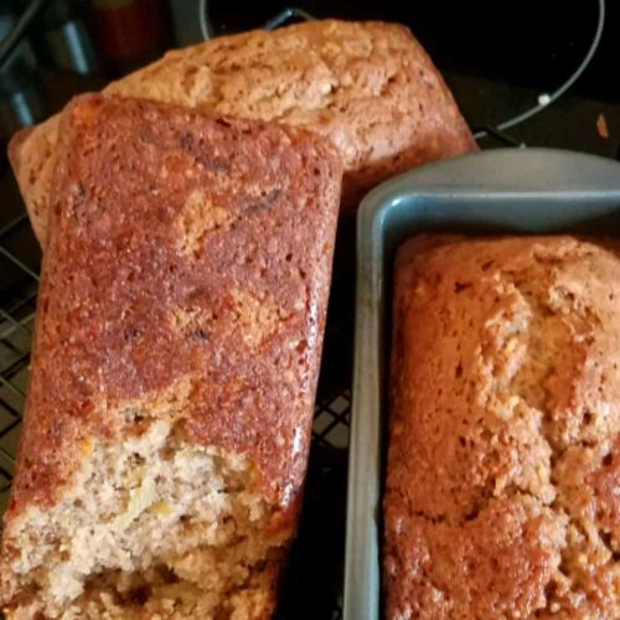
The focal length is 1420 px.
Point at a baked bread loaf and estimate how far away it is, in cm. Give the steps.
Location: (295, 91)
Edge pixels: (16, 135), (444, 87)
Span in the image = √((444 - 16)² + (135 - 87)²) = 431 px
True span ≈ 20.0 cm
Distance from the camera = focal length × true span / span in the image = 1420 × 20.0 / 431 = 65.9 cm
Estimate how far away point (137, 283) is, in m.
0.579
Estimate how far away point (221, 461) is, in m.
0.576
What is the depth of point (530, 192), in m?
0.623
